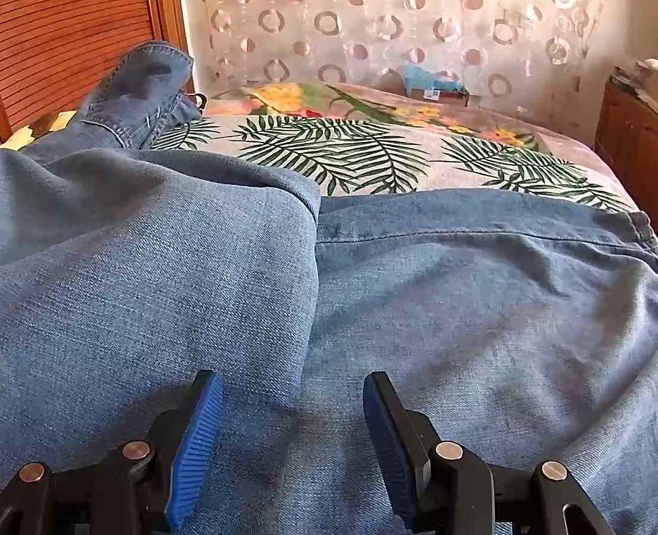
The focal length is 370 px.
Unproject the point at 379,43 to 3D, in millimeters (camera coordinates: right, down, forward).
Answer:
(295, -1169, 1753)

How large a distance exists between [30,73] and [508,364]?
1.014 meters

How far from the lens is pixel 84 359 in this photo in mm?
110

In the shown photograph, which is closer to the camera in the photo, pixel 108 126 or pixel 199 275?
pixel 199 275

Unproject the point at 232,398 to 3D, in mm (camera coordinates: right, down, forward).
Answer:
(-33, 44, 122)

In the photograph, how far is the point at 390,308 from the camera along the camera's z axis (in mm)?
170

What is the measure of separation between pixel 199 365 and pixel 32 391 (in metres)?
0.064

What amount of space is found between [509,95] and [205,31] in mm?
1726

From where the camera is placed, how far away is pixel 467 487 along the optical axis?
2.55 inches

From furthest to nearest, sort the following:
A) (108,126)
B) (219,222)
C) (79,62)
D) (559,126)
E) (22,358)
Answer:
(559,126), (79,62), (108,126), (219,222), (22,358)

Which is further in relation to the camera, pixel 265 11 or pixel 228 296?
pixel 265 11

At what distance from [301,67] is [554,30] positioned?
4.558 ft

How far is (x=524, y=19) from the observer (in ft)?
4.716

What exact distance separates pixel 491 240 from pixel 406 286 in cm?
6.7

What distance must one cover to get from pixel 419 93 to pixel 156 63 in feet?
5.291

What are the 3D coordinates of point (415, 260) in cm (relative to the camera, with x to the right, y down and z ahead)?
(4.4, -0.4, 19.4)

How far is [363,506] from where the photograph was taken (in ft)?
0.335

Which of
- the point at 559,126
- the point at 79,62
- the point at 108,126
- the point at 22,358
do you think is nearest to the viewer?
the point at 22,358

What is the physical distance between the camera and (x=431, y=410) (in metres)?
0.129

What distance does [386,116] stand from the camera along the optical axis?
1.190 meters

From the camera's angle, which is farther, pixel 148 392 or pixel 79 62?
pixel 79 62

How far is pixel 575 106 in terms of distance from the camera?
159.1cm

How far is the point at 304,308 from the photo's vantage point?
0.478 feet
